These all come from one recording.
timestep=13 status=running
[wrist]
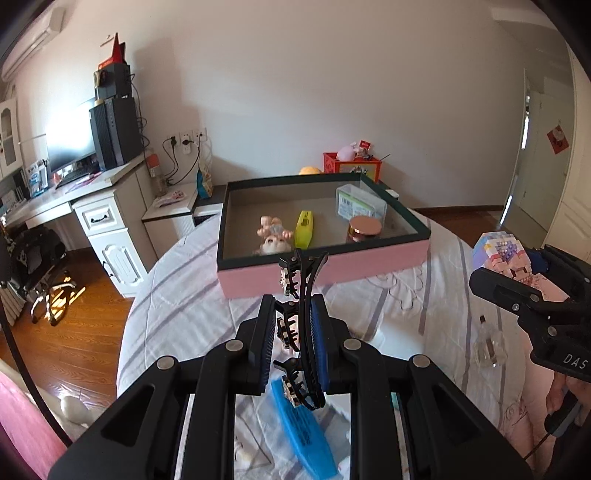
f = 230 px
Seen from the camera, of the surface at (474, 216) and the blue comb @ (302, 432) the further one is the surface at (474, 216).
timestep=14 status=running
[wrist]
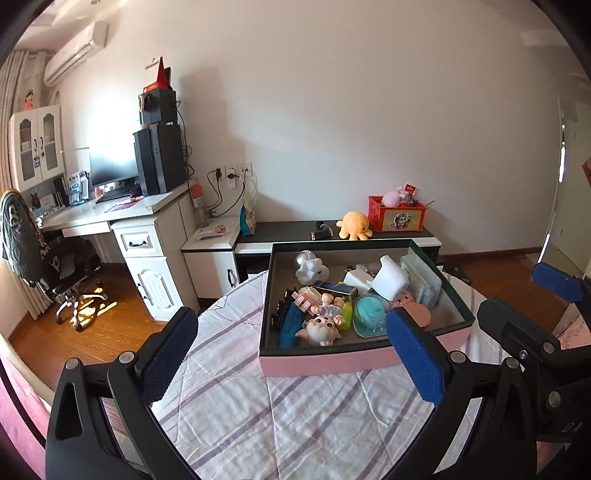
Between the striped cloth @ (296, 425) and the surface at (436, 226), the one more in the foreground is the striped cloth @ (296, 425).
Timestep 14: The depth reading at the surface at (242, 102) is 44.9 in.
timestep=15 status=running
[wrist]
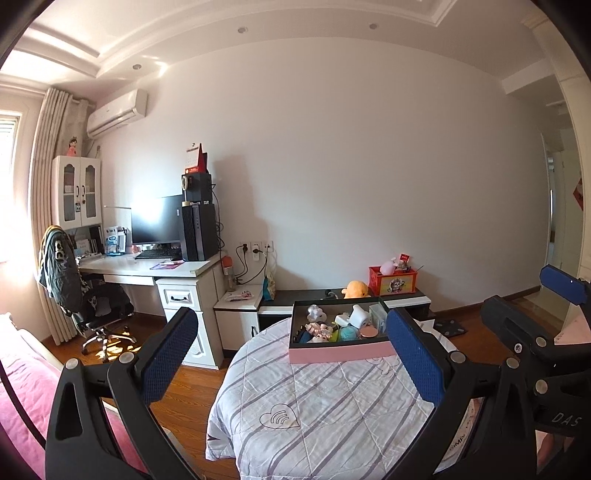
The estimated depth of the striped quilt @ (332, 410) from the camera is 12.8 in.
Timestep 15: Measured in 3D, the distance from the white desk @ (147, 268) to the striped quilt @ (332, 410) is 55.8 in.
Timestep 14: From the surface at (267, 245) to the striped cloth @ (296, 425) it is 41.0 in.
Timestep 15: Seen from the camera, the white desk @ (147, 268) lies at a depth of 51.0 in.
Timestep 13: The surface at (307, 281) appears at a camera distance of 4.9 in.
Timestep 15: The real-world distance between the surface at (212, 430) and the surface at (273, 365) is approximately 8.6 in.
